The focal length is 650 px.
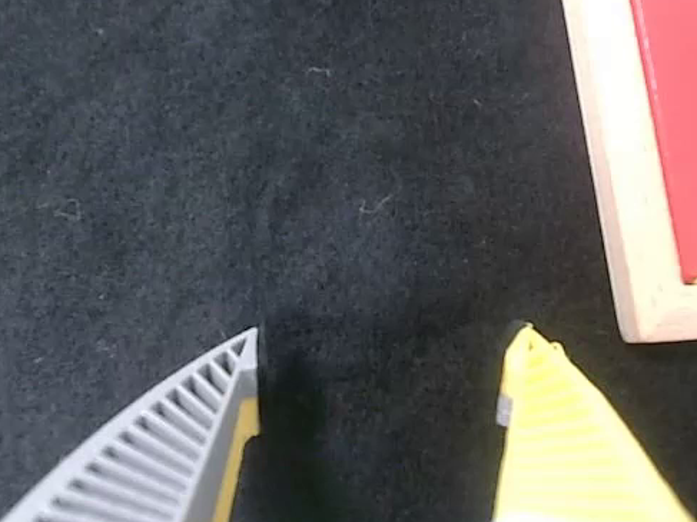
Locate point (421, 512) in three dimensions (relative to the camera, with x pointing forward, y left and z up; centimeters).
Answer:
(13.4, -1.4, -5.0)

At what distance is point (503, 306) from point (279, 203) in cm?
5.1

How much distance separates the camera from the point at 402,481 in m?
0.14

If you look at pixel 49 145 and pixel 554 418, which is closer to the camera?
pixel 554 418

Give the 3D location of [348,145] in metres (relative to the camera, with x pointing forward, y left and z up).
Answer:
(0.140, 0.000, 0.025)

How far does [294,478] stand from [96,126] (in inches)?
3.43

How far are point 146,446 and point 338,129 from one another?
0.08 m

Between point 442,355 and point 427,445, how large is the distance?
18mm

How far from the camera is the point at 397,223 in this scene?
139 mm

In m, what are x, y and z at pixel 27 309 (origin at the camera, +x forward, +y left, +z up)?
(0.137, 0.069, -0.011)

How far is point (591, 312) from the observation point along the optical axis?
13.7 centimetres

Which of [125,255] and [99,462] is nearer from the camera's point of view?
[99,462]

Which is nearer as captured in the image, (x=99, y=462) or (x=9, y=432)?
(x=99, y=462)

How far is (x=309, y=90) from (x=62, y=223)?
62 millimetres

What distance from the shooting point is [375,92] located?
141mm

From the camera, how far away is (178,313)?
138 mm

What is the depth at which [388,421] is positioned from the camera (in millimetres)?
136

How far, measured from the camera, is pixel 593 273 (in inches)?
5.43

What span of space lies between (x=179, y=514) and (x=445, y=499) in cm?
6.9

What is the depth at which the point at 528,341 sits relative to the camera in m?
0.13

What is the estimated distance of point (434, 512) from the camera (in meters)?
0.14
